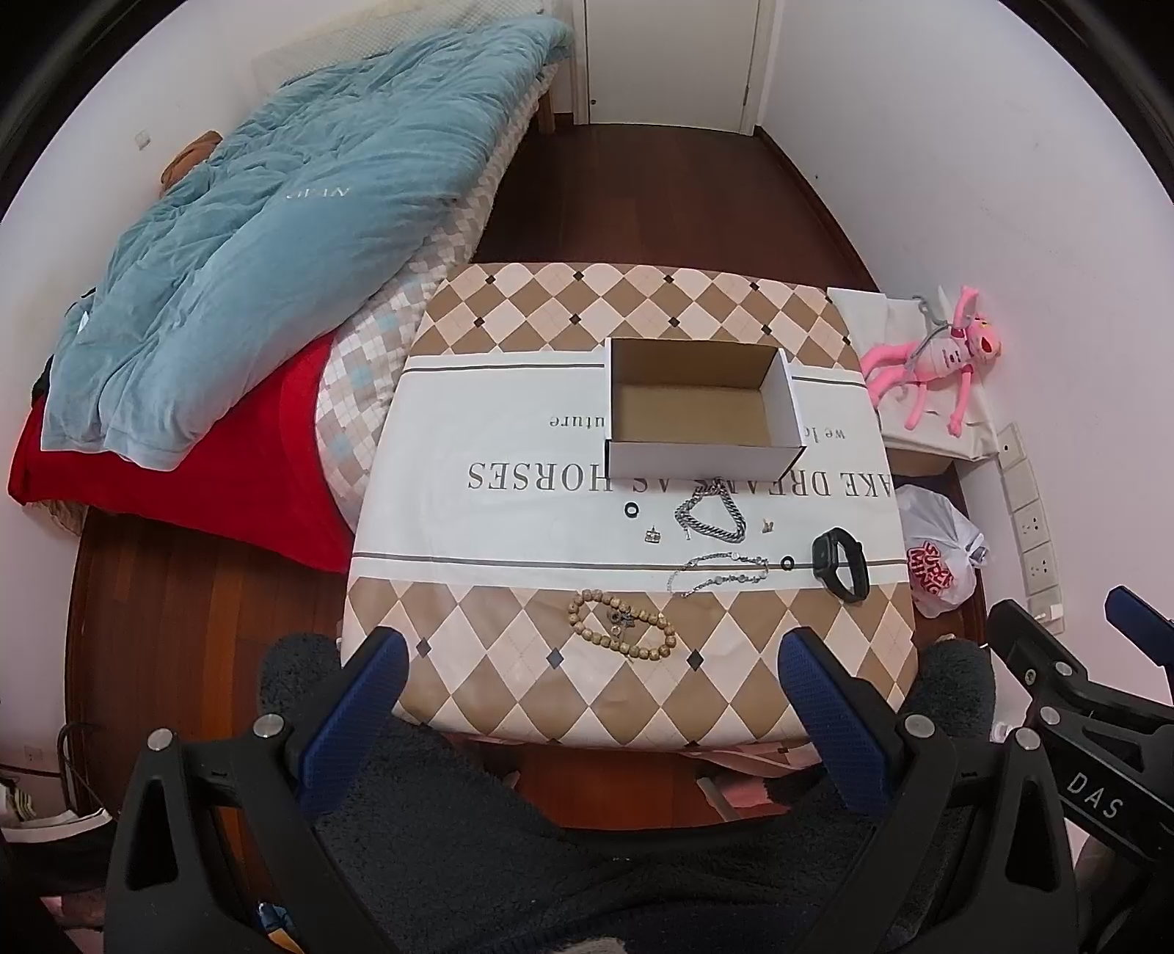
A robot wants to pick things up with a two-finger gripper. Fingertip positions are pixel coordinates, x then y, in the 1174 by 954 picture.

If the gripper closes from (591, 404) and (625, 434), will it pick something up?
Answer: No

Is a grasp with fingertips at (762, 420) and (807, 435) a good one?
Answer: Yes

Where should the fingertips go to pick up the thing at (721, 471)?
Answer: [[685, 438], [698, 485]]

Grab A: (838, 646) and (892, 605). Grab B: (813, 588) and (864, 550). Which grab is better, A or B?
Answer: B

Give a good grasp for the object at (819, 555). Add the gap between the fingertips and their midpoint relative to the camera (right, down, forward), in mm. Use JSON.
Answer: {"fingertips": [[812, 586], [865, 553]], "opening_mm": 74, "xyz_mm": [239, 68, 382]}

